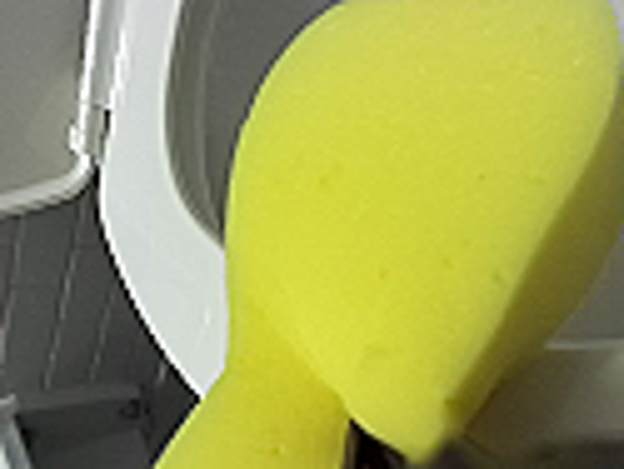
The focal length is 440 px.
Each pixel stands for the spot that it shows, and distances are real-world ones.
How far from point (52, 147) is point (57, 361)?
0.580m

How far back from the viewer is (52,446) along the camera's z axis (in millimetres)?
837

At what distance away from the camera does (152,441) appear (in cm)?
95.9

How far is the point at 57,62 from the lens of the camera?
1.125ft

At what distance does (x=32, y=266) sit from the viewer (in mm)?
669

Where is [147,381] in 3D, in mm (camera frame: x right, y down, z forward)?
(-357, 320, 945)

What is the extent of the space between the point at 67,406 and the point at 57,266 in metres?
0.300

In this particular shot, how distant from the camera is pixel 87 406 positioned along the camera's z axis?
84.2cm

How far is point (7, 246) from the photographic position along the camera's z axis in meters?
0.633

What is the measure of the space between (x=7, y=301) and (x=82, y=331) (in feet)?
0.463

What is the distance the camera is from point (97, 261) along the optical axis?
72.9 centimetres

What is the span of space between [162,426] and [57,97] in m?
0.848

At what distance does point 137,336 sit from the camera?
86.5cm

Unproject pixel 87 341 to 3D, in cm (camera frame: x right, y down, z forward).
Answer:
(-41.1, 19.7, 79.9)

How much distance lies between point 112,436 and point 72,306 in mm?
352

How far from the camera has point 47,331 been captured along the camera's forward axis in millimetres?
740

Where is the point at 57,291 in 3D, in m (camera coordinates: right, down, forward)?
(-0.416, 0.094, 0.715)
